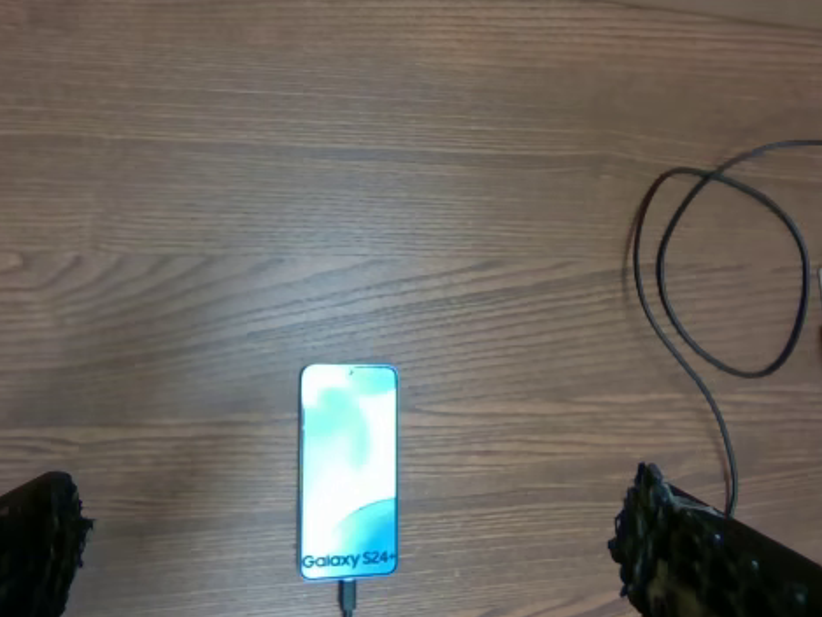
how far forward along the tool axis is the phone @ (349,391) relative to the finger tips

About 11.6 inches.

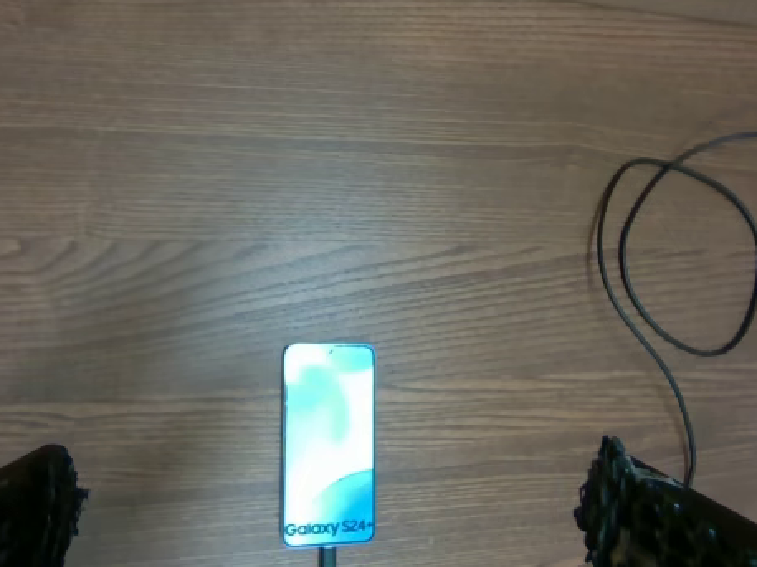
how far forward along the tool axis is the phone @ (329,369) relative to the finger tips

About 11.6 inches.

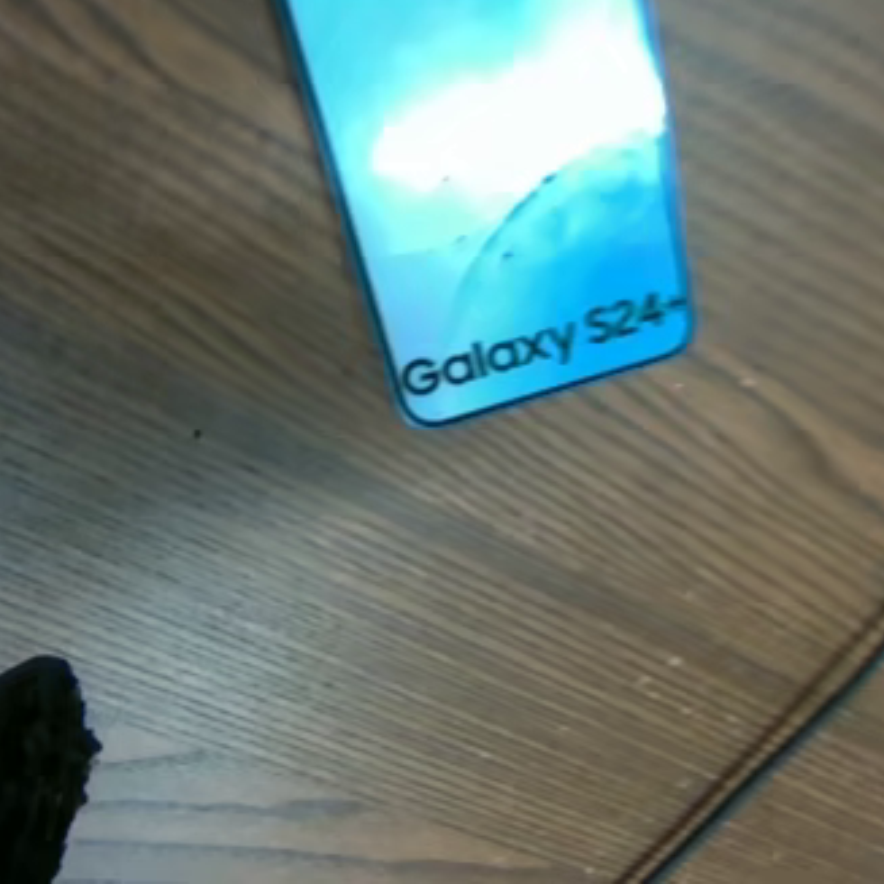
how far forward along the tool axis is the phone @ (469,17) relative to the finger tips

About 4.9 inches.

